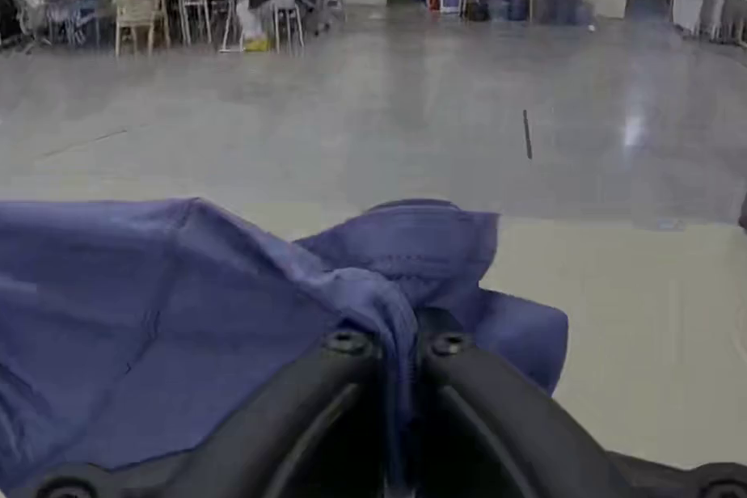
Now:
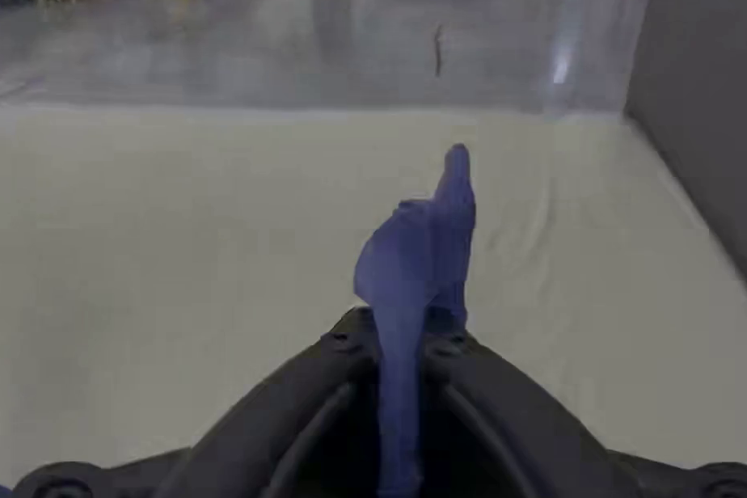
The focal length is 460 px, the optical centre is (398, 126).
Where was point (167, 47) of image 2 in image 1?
[246, 110]
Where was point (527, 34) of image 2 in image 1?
[611, 113]
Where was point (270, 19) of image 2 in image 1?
[350, 88]
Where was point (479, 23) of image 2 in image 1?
[562, 100]
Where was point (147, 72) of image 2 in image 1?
[225, 136]
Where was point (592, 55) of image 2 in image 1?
[678, 136]
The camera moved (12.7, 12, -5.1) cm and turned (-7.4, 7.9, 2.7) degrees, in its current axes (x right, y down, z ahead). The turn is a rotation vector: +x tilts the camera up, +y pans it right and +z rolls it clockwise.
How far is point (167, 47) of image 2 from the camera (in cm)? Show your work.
Same point in image 1: (246, 110)
Lens distortion: too large to triangulate
Depth by eye ≈ 299.1 cm
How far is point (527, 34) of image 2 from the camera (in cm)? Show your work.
Same point in image 1: (611, 113)
Lens distortion: too large to triangulate
Depth by eye ≈ 330.1 cm
